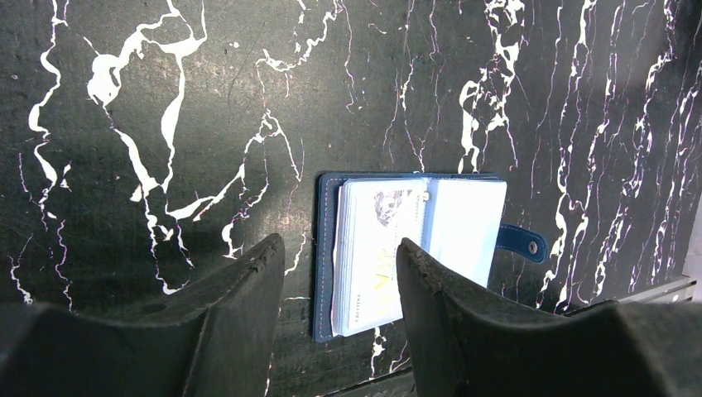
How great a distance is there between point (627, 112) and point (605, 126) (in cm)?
4.7

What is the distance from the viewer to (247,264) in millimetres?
110

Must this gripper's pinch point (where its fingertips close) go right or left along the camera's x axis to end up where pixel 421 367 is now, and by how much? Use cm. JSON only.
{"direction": "right", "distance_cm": 2.4}

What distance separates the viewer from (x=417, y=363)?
0.350 feet

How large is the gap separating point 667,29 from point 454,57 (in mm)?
328

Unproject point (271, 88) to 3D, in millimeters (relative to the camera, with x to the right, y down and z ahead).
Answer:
(-37, -58, 182)

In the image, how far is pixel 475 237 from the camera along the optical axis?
25.6cm

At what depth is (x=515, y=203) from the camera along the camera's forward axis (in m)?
0.30

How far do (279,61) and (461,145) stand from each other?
0.471ft

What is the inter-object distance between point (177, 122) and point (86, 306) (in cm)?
9.1

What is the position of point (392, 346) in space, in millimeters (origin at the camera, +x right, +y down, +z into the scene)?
(35, 106, 259)

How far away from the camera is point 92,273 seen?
156 mm

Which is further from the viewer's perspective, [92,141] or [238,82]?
[238,82]

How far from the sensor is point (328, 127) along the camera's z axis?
20.2cm

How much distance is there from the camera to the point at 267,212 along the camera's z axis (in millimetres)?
193

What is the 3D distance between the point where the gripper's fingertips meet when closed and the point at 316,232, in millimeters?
62

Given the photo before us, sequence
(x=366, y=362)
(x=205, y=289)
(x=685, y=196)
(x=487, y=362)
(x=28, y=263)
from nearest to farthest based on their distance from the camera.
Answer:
(x=487, y=362)
(x=205, y=289)
(x=28, y=263)
(x=366, y=362)
(x=685, y=196)

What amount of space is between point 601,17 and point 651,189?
9.82 inches

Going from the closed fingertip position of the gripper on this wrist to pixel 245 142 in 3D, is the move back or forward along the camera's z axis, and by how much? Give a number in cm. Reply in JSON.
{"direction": "forward", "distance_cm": 3.1}

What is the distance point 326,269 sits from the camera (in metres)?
0.21

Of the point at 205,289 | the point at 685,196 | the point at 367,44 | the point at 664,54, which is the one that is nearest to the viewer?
the point at 205,289

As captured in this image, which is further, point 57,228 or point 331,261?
point 331,261

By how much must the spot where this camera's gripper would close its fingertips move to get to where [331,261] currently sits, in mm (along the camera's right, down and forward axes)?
(-5, 18, 62)

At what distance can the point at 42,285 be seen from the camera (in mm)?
148

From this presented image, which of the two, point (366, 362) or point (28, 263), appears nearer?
point (28, 263)

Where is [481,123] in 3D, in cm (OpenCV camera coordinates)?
(10.2, -5.8, 26.5)

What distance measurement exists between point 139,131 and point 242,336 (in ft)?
0.37
